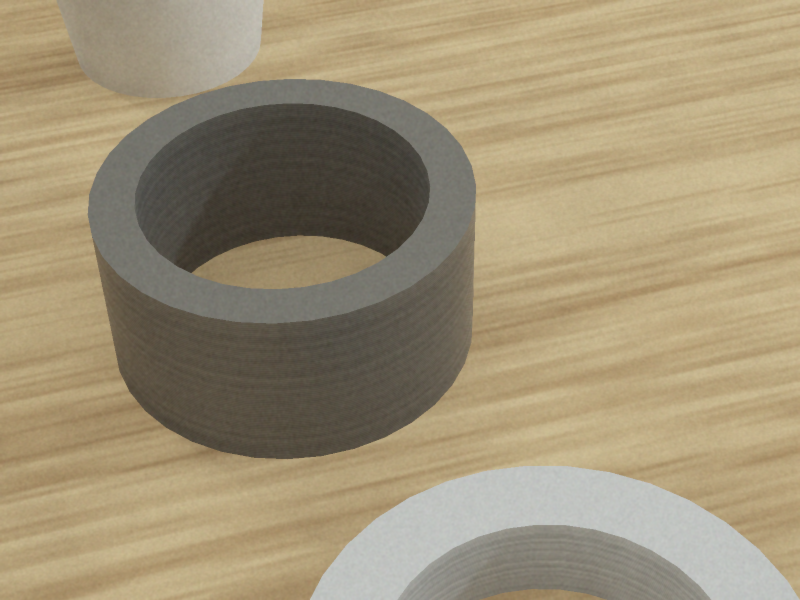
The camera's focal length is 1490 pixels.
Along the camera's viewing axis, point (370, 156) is 16.4 inches out.
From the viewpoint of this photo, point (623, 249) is 17.2 inches away.
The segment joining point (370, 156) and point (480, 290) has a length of 2.0 inches.
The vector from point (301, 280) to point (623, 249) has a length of 3.7 inches.
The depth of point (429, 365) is 15.0 inches.
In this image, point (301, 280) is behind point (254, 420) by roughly 2.3 inches.
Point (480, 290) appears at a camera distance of 16.8 inches.
